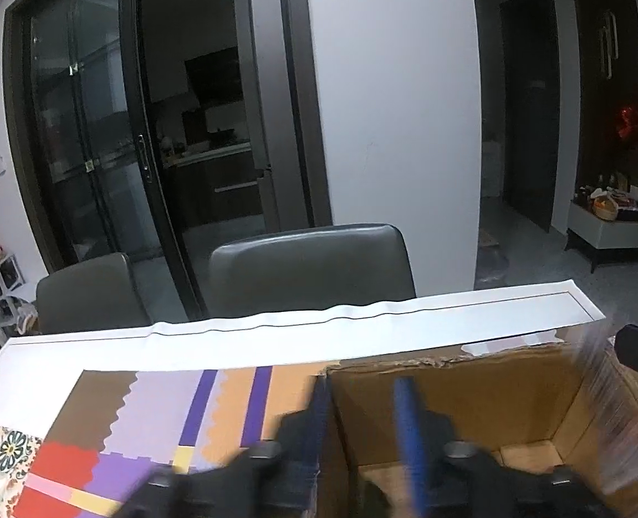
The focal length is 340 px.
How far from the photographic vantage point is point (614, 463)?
0.495ft

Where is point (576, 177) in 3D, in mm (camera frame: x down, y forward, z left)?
(-635, 1818, -1741)

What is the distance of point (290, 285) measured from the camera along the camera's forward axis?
60.2cm

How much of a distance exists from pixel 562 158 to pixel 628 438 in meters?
2.56

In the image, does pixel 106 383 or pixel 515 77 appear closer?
pixel 106 383

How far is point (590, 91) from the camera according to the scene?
151.7 centimetres

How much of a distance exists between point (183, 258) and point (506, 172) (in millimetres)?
3036

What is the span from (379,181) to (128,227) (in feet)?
3.83

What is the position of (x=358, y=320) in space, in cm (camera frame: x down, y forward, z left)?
(9.7, 52.9, -6.3)

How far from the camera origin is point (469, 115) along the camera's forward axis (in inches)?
42.83

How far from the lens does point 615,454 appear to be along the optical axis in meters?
0.15

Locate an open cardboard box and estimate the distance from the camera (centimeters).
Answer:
(478, 405), 23.6 centimeters

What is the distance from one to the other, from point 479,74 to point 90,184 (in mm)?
1725

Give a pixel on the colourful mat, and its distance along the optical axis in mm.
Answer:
[118, 449], 346 mm

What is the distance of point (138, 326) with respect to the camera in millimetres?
697

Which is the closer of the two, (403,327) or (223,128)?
(403,327)

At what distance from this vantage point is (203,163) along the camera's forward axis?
3137 millimetres

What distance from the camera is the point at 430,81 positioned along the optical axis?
1.04 m

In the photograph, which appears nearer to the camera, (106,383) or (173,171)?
(106,383)
